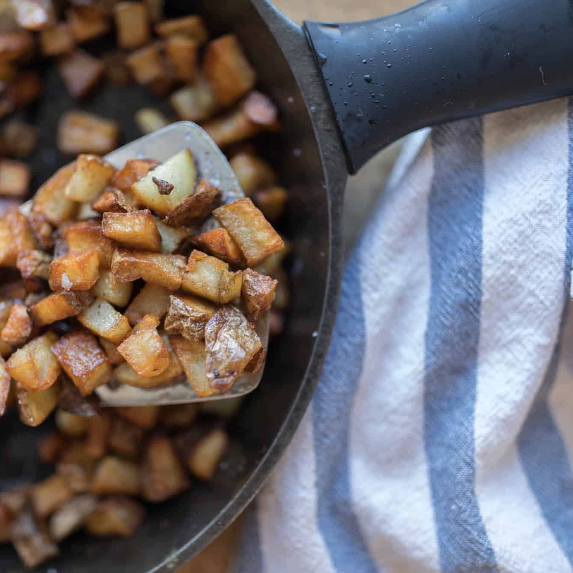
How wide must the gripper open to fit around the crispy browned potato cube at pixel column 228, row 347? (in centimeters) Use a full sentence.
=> The span of the crispy browned potato cube at pixel column 228, row 347 from edge to edge is 1.5 centimeters.
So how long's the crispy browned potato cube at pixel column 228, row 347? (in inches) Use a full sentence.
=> Measured along its longest side, the crispy browned potato cube at pixel column 228, row 347 is about 0.9 inches.
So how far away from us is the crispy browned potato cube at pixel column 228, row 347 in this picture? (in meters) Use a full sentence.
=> In this image, the depth of the crispy browned potato cube at pixel column 228, row 347 is roughly 0.277 meters.
